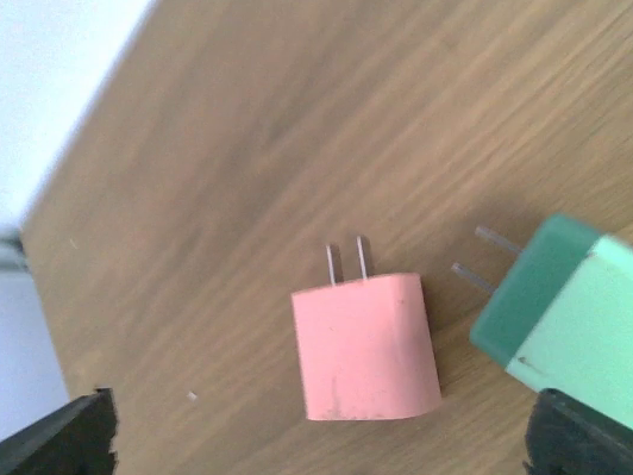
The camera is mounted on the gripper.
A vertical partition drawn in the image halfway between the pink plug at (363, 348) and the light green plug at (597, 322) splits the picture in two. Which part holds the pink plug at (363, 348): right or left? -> Left
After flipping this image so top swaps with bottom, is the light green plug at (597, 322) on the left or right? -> Right
